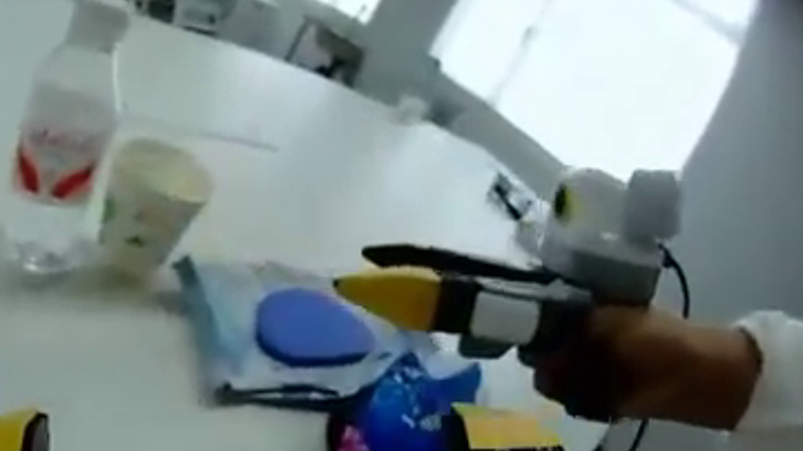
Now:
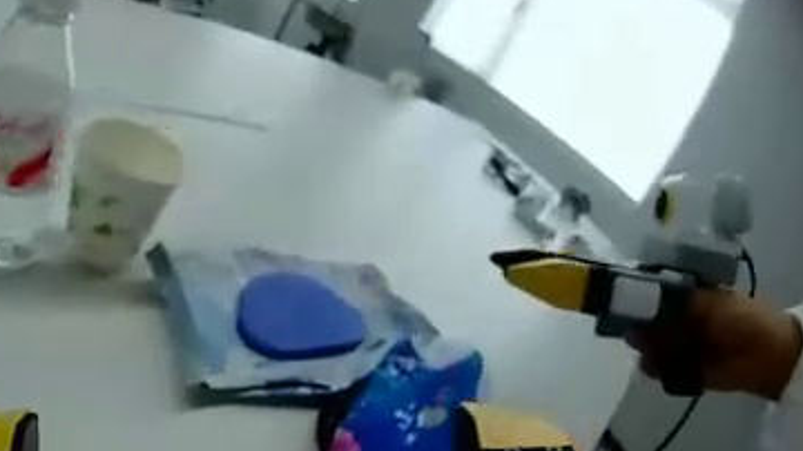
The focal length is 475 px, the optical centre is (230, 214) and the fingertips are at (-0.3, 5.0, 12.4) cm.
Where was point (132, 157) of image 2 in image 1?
[164, 175]
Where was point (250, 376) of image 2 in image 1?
[269, 379]
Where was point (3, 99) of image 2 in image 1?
[53, 118]
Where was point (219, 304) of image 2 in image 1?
[240, 314]
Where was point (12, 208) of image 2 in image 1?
[51, 218]
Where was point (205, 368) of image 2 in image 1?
[227, 371]
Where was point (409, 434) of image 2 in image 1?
[413, 437]
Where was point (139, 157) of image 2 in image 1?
[170, 175]
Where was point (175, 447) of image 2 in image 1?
[196, 444]
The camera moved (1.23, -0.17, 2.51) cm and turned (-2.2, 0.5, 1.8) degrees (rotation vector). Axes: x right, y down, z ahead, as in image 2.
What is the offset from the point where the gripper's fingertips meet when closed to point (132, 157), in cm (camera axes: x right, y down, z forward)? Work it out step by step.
Same point in image 1: (164, 175)
Lens distortion: small
With the camera's turn undone = (164, 175) rotated by (2.2, -0.5, -1.8) degrees = (158, 159)
Disparity in x = 158 - 132 = 26 px
Pixels from centre = 158 - 230 = -72 px
Depth = (focal length * move right - pixels from centre * move ahead) / disparity = (475 * 1.23 - (-72) * 2.51) / 26 = (584.25 - (-180.72)) / 26 = 764.97 / 26 = 29.4 cm
Right of the camera: about -6.2 cm
Down from the camera: about -3.6 cm
Offset = (right, down, depth) - fingertips = (-6.2, -3.6, 29.4) - (-0.3, 5.0, 12.4) = (-5.9, -8.6, 17.0) cm
Is that point where the fingertips would close? no
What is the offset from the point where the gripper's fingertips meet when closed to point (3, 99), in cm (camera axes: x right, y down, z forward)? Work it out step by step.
Same point in image 1: (53, 118)
Lens distortion: too large to triangulate
Estimated depth: about 20.5 cm
Right of the camera: about -10.9 cm
Down from the camera: about -5.5 cm
Offset = (right, down, depth) - fingertips = (-10.9, -5.5, 20.5) - (-0.3, 5.0, 12.4) = (-10.6, -10.5, 8.1) cm
Is that point where the fingertips would close? no
